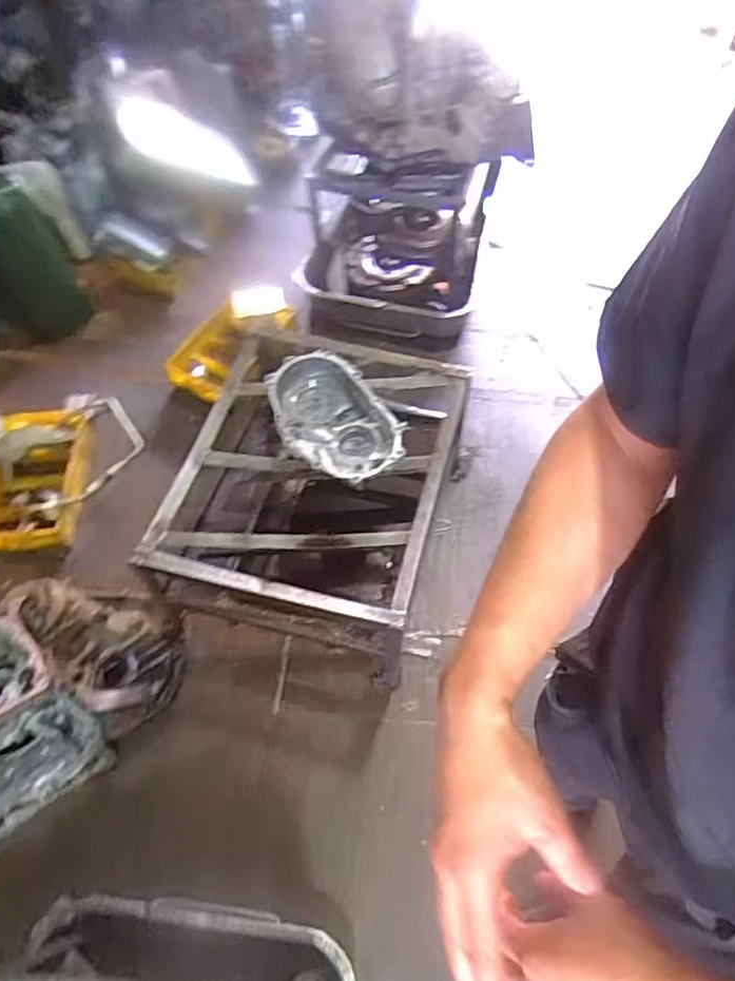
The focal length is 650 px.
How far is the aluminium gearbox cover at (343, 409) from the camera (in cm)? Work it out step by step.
Edge pixels: (284, 361), (379, 474)
True size ~ 27.9 cm
Apparent size = sqrt((379 - 284)**2 + (474 - 361)**2) = 148 px
Distance from the camera = focal length * true size / apparent size = 650 * 27.9 / 148 = 122.5 cm
